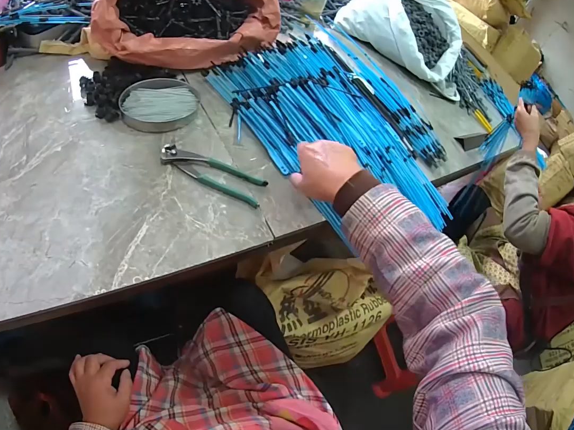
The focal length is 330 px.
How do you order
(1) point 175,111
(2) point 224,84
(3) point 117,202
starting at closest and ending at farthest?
1. (3) point 117,202
2. (1) point 175,111
3. (2) point 224,84

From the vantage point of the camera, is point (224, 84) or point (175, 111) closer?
point (175, 111)

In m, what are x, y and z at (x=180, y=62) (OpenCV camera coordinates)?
(-0.188, -0.291, 0.542)

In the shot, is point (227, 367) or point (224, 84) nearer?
point (227, 367)

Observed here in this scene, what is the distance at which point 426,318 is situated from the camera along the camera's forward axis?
1.022 ft

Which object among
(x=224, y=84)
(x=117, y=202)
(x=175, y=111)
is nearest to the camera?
(x=117, y=202)

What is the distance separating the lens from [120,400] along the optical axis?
0.366 m

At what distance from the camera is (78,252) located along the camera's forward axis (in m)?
0.332

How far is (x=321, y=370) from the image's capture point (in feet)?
3.786

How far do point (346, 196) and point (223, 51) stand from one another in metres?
0.405

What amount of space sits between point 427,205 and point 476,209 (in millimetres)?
679

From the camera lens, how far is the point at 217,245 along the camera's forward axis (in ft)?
1.344

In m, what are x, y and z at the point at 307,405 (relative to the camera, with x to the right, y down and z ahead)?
(0.044, 0.281, 0.425)

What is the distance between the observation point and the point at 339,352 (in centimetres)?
89.3

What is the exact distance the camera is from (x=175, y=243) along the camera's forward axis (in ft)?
1.277

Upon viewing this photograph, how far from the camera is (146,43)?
48.4 centimetres

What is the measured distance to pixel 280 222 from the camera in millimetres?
464

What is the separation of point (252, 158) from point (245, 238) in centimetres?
14.4

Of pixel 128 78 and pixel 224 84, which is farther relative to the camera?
pixel 224 84

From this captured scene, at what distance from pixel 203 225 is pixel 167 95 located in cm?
25.2

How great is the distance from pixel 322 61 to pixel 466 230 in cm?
79.8

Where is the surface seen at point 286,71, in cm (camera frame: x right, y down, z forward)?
(0.9, -27.5, 58.4)

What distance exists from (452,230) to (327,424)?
0.828 metres
